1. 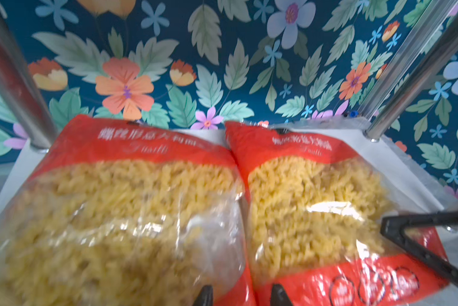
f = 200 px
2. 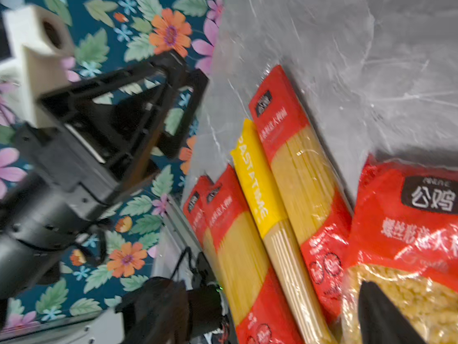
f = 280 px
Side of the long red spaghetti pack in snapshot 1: right.
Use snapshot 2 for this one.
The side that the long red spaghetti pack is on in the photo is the right.
